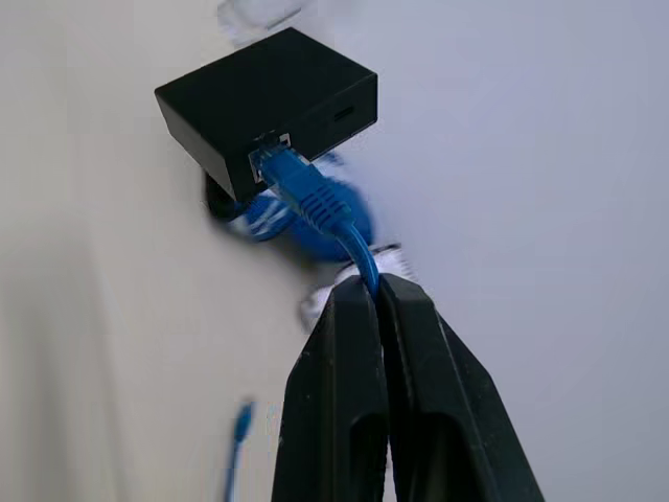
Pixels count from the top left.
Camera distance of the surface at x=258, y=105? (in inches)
5.0 in
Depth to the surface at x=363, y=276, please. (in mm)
93 mm
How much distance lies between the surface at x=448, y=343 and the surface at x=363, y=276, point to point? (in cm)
2.7 cm
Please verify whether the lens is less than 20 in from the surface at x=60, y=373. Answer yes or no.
yes
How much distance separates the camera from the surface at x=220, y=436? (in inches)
12.1 in
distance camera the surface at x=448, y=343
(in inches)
2.8 in
